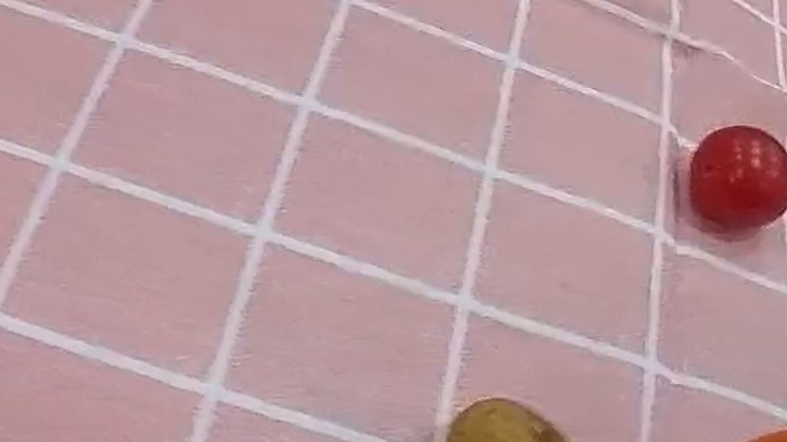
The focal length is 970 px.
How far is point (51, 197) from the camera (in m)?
0.182
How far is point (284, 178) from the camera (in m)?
0.208
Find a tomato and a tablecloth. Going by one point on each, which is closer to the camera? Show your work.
Tomato: pixel (743, 176), depth ≈ 24.7 cm
Tablecloth: pixel (245, 12), depth ≈ 22.3 cm
Depths: 22.3 < 24.7
Closer to the camera: tablecloth
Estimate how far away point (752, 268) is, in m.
0.260
